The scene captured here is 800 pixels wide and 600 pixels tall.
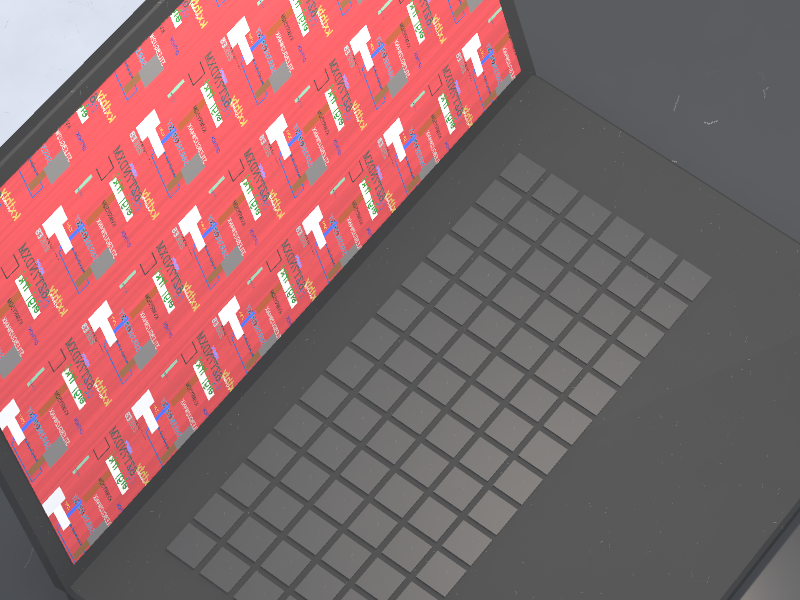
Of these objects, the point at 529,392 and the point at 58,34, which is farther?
the point at 58,34

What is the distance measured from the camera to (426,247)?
1.532 meters

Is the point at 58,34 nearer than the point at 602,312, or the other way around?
the point at 602,312

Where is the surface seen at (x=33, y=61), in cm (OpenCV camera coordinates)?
(-26.0, -16.9, 233.1)

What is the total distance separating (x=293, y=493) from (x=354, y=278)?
0.114 meters

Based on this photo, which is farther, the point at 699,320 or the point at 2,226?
the point at 699,320

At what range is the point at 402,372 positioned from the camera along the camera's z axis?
1.497m

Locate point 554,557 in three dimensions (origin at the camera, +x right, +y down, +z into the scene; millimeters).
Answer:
(68, 114, 1454)

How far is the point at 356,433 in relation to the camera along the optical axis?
1.481 metres

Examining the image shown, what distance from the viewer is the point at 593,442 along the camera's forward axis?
148.3cm

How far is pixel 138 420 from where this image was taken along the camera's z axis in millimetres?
1437

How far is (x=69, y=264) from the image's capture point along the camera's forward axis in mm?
1365

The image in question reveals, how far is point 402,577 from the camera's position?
144.6cm

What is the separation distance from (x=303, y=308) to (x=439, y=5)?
0.498 ft

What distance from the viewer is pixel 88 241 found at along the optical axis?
1.370m

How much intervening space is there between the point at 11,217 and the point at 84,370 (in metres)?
0.096

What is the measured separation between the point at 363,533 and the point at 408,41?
22.5 centimetres
